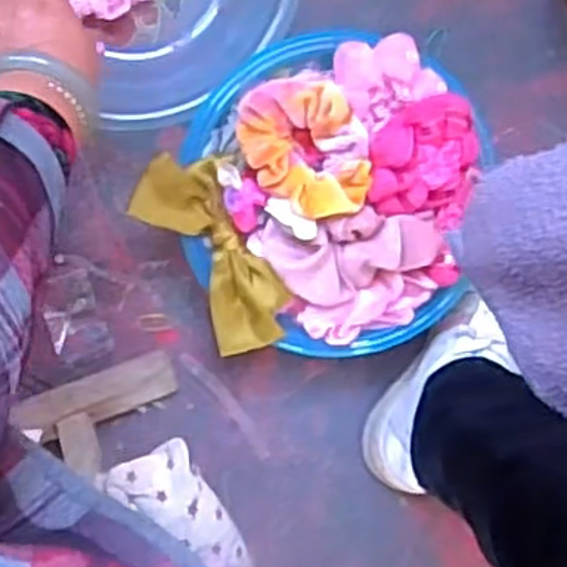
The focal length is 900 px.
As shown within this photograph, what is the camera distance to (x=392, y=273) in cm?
61.9

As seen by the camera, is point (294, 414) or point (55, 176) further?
point (294, 414)

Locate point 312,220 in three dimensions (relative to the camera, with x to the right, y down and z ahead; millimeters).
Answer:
(18, -42, 589)

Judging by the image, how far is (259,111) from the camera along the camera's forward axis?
580 mm

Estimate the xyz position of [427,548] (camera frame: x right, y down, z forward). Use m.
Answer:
(0.115, 0.213, 0.777)

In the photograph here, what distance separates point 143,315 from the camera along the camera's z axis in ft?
2.321

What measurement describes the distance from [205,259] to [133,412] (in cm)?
15.6

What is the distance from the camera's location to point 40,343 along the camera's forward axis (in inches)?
27.06

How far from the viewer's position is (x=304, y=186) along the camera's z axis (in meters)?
0.579

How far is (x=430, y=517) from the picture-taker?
0.776 m

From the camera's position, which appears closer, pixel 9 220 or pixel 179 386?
pixel 9 220

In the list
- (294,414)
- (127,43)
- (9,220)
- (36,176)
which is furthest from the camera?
(294,414)

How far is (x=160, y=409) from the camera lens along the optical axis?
2.356 feet

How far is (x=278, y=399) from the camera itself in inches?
29.20

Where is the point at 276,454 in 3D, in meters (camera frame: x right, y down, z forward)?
(-0.007, 0.135, 0.749)

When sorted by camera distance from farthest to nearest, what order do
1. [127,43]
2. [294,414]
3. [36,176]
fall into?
[294,414]
[127,43]
[36,176]

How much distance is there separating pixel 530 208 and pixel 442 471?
0.315 m

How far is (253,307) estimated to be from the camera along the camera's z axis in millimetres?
626

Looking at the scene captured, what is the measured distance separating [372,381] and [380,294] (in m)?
0.134

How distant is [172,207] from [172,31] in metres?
0.150

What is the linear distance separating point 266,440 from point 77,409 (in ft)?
0.519

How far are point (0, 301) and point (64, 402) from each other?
0.376 m

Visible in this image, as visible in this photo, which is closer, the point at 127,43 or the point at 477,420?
the point at 477,420
